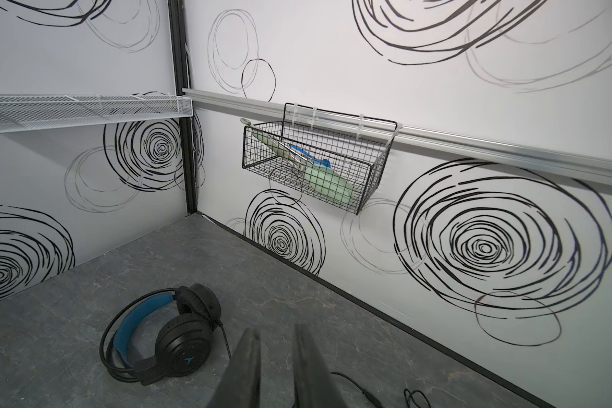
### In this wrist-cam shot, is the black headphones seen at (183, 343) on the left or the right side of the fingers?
left

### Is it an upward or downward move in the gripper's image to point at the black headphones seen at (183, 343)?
down

